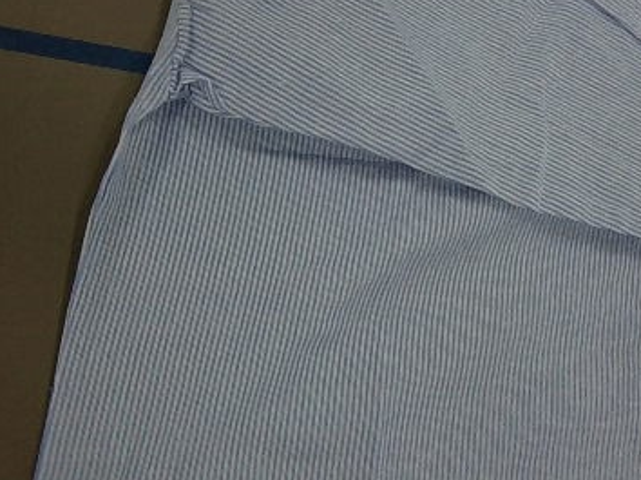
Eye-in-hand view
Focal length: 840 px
Kindly provide the distance between pixel (598, 86) and pixel (236, 281). In cm, please. -> 20.2 cm
I'd like the distance from the camera to pixel (598, 86). In cm, please. -> 40.4 cm
i need the depth for pixel (53, 22)
In cm, please. -> 35.8 cm
what depth is pixel (176, 201) at
In cm, please. -> 35.3 cm
Can you tell how far pixel (381, 205) is from the camera in cm? -> 37.0 cm
